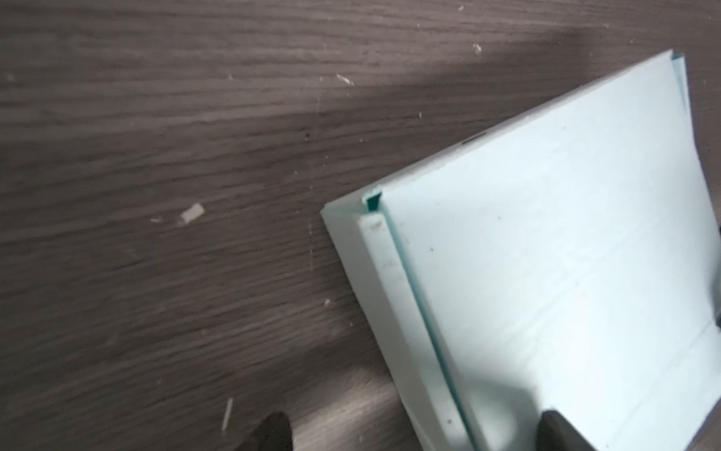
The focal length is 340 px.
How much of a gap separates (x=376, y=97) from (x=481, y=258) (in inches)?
2.63

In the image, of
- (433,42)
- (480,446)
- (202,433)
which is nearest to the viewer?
(480,446)

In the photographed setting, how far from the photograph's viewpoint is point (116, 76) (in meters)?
0.097

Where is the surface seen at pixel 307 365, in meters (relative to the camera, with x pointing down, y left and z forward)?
(0.045, 0.017, 0.115)

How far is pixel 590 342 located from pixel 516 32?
0.124 metres

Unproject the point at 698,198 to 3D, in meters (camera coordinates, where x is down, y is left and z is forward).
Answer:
(-0.011, -0.147, 0.125)

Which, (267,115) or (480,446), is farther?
(267,115)

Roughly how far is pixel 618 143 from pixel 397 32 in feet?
0.289

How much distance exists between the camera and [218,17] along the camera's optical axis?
0.343 ft

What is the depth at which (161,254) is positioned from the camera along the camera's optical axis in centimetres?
10.1

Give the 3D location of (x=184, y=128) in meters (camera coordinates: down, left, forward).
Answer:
(-0.025, 0.047, 0.102)

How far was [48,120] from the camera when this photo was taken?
93 mm

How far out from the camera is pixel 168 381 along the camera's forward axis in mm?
102

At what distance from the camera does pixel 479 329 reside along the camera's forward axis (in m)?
0.085

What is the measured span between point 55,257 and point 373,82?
0.326 ft

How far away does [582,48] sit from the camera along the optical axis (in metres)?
0.159

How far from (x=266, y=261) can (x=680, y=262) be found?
15.8cm

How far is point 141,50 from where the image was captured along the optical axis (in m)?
0.099

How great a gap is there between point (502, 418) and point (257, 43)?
0.123m

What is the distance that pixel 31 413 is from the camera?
93mm

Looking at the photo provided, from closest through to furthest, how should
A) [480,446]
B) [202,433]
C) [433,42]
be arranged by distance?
[480,446], [202,433], [433,42]
